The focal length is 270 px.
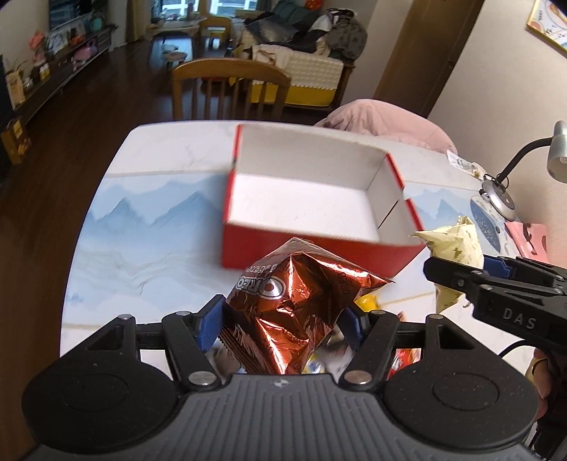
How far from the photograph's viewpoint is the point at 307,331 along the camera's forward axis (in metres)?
0.115

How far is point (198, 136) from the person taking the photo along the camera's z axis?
20.90 inches

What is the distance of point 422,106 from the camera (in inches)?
87.98

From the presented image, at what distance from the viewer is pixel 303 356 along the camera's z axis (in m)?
0.111

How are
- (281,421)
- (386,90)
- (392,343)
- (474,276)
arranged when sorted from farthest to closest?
1. (386,90)
2. (474,276)
3. (392,343)
4. (281,421)

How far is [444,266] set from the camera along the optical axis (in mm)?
166

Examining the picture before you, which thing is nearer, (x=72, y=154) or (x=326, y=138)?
(x=326, y=138)

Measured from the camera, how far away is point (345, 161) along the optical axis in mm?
470

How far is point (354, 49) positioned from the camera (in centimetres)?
163.9

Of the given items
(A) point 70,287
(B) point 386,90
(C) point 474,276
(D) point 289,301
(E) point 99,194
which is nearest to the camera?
(D) point 289,301

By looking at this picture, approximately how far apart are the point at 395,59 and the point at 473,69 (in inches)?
48.07

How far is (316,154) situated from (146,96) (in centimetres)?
231.2

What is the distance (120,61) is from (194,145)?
3568 mm

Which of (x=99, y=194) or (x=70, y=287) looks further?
(x=99, y=194)

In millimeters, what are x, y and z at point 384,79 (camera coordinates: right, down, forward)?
(928, -1401, 1940)

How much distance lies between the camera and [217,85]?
7.122 ft

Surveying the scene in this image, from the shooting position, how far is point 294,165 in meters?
0.473

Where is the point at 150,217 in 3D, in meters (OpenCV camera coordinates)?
(-0.208, -0.030, 0.387)

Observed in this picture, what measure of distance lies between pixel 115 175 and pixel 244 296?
0.444 metres

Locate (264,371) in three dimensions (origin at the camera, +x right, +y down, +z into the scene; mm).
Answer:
(-8, 61, 109)

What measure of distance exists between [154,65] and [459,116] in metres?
3.187

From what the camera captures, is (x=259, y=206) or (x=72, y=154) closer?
(x=259, y=206)

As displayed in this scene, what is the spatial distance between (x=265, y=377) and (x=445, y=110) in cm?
145.9
